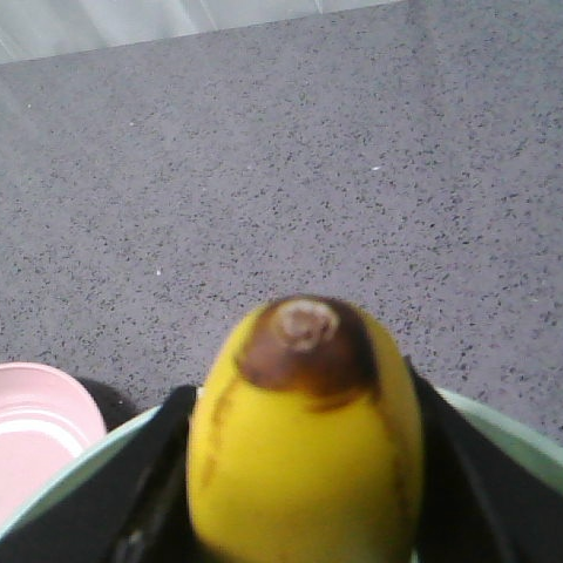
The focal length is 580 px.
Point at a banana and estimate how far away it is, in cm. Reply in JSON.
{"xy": [306, 439], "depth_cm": 7.1}
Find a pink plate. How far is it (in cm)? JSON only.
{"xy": [6, 425], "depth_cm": 31.2}
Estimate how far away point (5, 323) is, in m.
0.389
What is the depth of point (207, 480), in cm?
7.7
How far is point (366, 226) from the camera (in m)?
0.328
